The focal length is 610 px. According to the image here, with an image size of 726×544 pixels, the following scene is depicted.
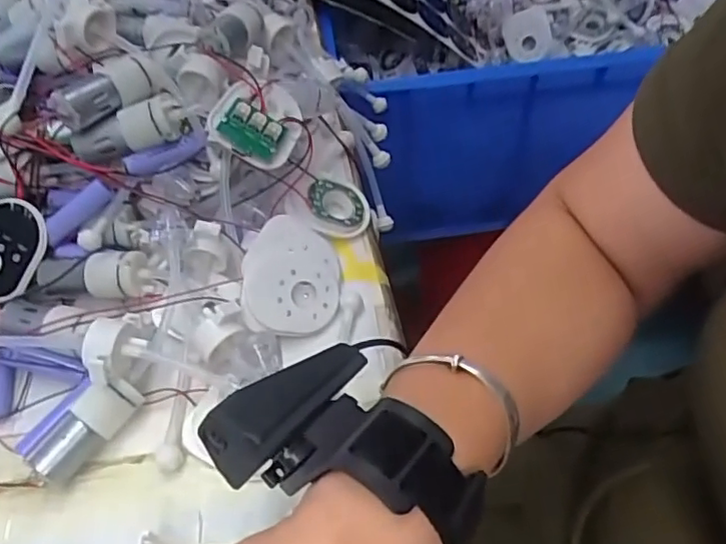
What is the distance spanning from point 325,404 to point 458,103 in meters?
0.417

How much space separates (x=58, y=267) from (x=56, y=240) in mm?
27

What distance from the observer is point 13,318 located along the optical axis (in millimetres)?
340

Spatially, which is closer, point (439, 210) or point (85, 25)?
point (85, 25)

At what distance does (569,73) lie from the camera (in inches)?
21.97

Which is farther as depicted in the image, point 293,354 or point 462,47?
point 462,47

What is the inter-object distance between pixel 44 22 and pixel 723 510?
0.483 m

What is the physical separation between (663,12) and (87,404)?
713mm

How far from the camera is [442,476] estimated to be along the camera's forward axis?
0.676 ft

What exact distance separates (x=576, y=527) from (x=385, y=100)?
1.223 feet

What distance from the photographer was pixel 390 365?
34.5cm

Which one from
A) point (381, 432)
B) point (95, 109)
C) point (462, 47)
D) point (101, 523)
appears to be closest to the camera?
point (381, 432)

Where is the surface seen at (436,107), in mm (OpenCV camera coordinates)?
(69, -154, 572)

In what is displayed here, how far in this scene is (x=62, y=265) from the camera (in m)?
0.353

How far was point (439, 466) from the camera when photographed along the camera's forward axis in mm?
207

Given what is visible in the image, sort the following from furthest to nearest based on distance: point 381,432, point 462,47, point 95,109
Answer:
point 462,47 → point 95,109 → point 381,432

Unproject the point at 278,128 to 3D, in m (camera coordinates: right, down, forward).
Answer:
(-0.049, -0.083, 0.352)

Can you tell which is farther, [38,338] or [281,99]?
[281,99]

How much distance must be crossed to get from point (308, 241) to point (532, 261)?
138 mm

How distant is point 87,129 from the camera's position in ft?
1.163

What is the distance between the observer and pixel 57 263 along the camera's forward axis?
355 millimetres

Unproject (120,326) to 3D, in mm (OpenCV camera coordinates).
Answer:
(-124, 28, 311)

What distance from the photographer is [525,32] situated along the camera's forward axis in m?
0.640
